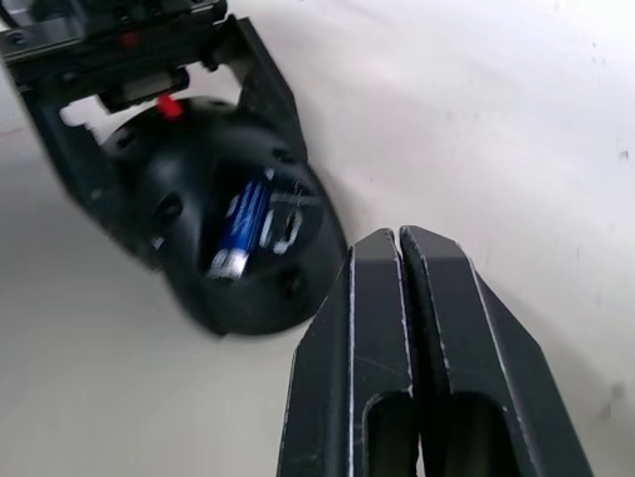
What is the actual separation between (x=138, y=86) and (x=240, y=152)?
0.185 feet

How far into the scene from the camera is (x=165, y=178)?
0.162 metres

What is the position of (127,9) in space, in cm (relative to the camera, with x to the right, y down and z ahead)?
(-6.0, -7.3, 15.7)

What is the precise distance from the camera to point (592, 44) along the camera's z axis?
264 mm

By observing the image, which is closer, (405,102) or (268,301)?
(268,301)

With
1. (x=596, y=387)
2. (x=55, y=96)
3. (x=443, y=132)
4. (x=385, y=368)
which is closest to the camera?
(x=385, y=368)

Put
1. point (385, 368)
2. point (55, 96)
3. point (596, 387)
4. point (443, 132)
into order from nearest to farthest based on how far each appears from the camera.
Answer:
1. point (385, 368)
2. point (596, 387)
3. point (55, 96)
4. point (443, 132)

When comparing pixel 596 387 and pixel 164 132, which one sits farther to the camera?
pixel 164 132

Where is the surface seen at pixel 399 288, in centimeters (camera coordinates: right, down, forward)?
(1.2, 0.7, 7.1)

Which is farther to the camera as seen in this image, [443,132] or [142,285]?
[443,132]

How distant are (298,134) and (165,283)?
0.071 metres

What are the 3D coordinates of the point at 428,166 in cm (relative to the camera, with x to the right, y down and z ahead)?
(4.5, -2.9, 19.9)

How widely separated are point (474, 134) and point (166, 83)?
0.427ft

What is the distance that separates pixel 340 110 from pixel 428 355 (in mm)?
180

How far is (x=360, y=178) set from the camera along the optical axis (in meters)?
0.198

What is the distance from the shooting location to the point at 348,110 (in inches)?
8.99

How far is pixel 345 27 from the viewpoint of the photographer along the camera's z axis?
11.29 inches

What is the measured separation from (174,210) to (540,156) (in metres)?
0.147

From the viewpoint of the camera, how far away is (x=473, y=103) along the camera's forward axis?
0.229m

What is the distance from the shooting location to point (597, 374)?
13.6 centimetres

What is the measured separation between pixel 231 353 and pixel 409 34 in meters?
0.212

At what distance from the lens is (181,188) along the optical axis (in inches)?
6.22

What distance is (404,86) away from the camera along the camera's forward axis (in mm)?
240
